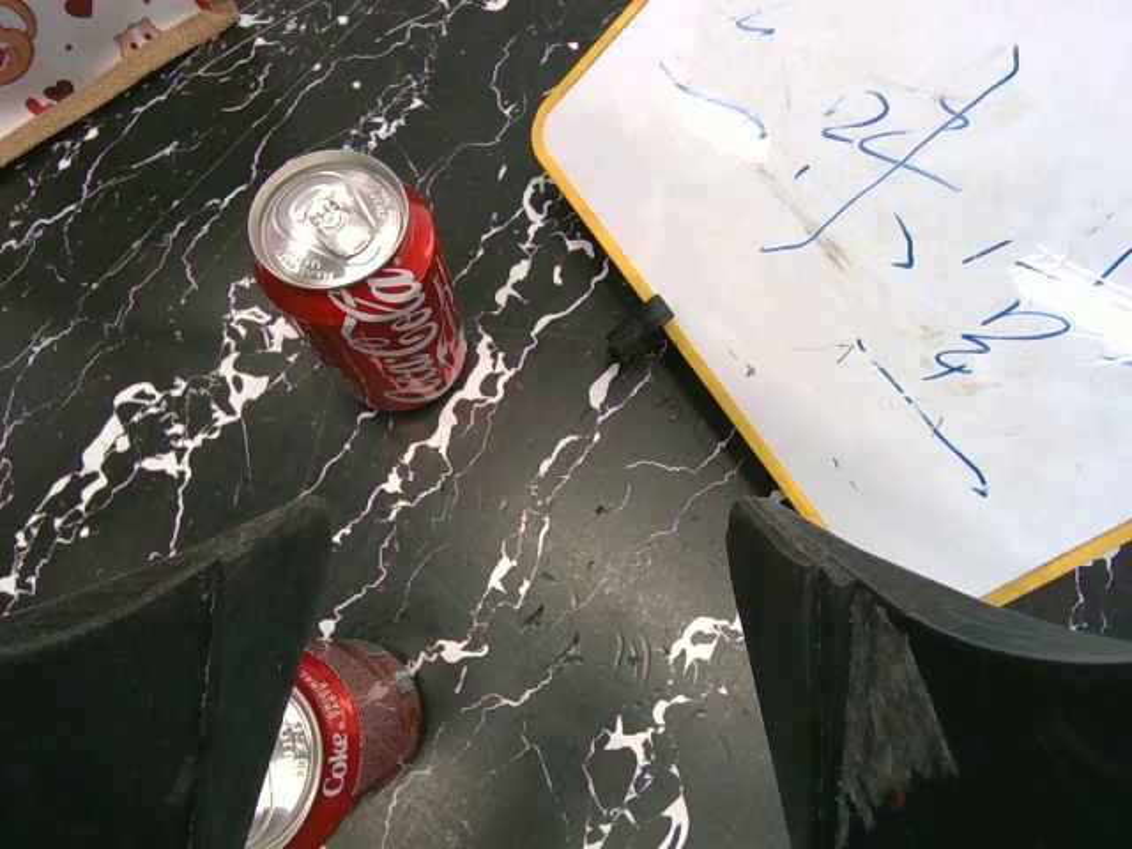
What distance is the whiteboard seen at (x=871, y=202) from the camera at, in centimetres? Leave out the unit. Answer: 27.5
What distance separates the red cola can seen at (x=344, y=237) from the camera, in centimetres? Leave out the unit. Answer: 23.0
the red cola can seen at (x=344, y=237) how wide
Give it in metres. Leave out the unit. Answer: 0.060
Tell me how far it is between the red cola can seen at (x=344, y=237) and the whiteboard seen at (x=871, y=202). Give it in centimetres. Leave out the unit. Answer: 20.2
